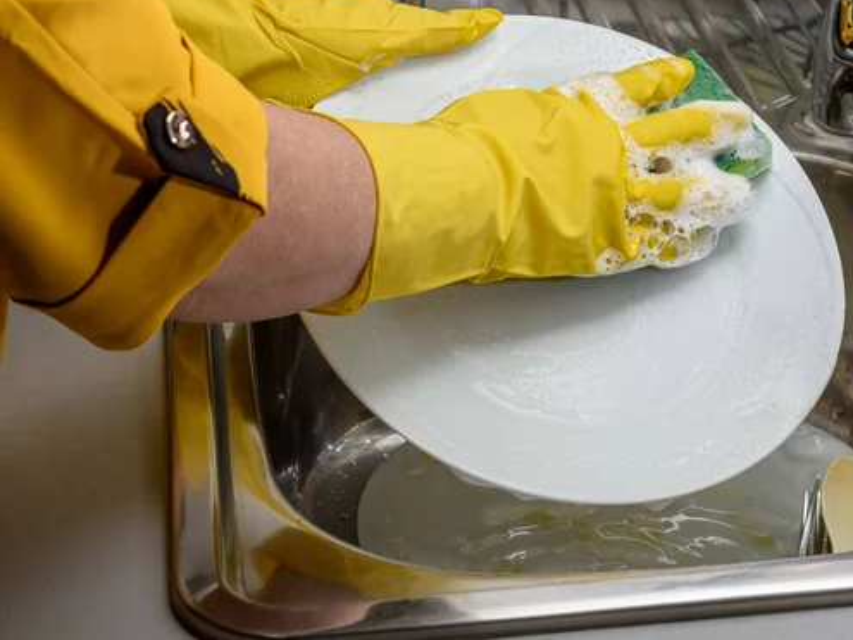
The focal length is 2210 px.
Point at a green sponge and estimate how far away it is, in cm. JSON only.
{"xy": [721, 92], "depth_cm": 112.3}
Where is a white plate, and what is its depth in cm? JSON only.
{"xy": [600, 338], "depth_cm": 106.3}
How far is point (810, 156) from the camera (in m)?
1.221
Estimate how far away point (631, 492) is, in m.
0.988
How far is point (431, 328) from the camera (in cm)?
105.1
